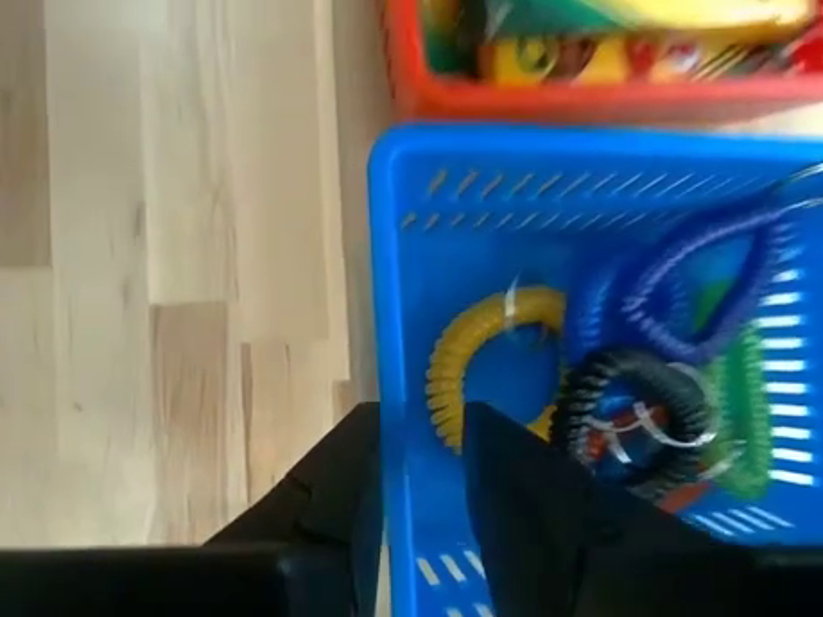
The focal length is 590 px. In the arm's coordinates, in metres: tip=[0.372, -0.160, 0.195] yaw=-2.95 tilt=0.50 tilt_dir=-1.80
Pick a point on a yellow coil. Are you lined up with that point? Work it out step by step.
Yellow coil: at (538, 304)
Going straight down, the gripper lands at: (315, 394)
Error right in the picture ≈ 0.047 m
Error up in the picture ≈ 0.031 m
Picture right, in the arm's axes = (cos(yaw), sin(yaw)) = (cos(-2.95), sin(-2.95)) = (-0.982, -0.190)
Picture up, in the arm's axes = (-sin(yaw), cos(yaw)) = (0.190, -0.982)
Move = error right * picture right + error up * picture up = 0.047 * (-0.982, -0.190) + 0.031 * (0.190, -0.982) = (-0.040, -0.039) m
New position = tip + move = (0.372, -0.160) + (-0.040, -0.039) = (0.332, -0.199) m
Distance to move = sqrt((-0.040)^2 + (-0.039)^2) = 0.056 m
Lined up (within 0.02 m)? 0.056 >= 0.02, so no
